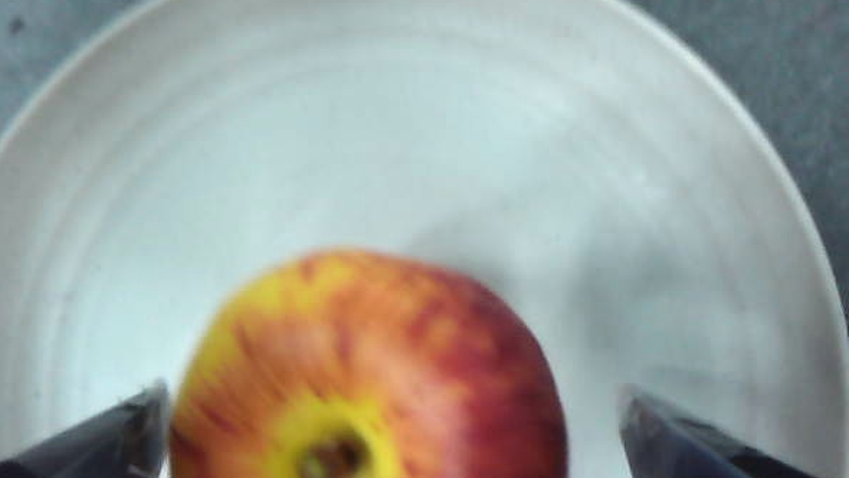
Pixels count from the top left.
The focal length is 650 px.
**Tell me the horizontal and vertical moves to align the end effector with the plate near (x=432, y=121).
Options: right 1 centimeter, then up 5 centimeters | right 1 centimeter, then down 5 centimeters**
right 1 centimeter, then up 5 centimeters

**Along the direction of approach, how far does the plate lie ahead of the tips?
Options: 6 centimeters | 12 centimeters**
6 centimeters

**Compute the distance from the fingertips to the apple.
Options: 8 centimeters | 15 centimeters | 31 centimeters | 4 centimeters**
4 centimeters

